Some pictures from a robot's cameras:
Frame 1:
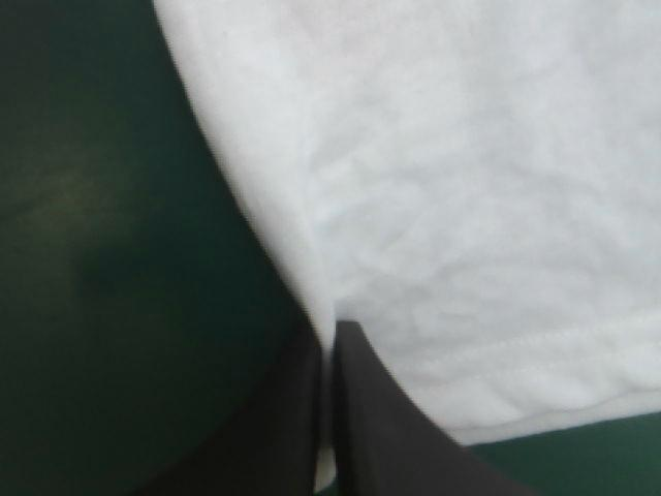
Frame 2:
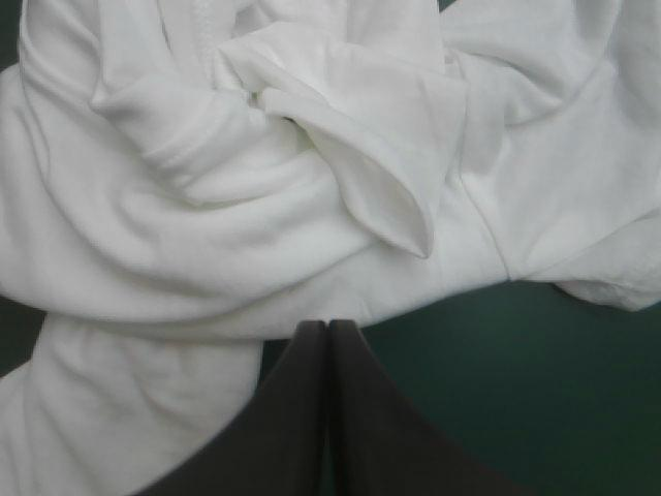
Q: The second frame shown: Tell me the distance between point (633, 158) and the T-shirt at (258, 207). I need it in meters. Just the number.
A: 0.151
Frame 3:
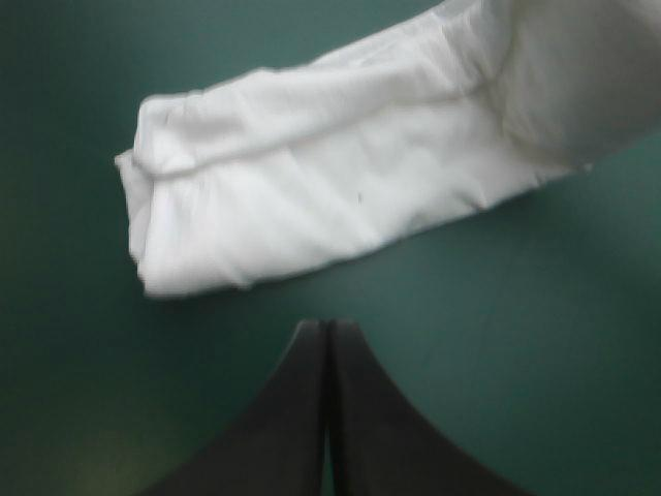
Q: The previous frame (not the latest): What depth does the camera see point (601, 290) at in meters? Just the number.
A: 0.207
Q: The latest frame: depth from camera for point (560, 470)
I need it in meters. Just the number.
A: 0.296
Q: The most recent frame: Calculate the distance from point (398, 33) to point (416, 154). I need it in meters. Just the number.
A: 0.080
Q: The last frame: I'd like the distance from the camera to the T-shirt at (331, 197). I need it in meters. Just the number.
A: 0.309
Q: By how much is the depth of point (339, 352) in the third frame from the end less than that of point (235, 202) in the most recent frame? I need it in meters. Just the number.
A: 0.198
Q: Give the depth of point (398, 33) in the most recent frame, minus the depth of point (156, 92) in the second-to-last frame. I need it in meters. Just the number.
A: 0.177
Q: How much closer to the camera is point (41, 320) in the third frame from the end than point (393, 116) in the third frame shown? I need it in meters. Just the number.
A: 0.215
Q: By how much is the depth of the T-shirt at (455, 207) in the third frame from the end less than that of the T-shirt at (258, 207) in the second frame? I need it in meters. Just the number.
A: 0.056
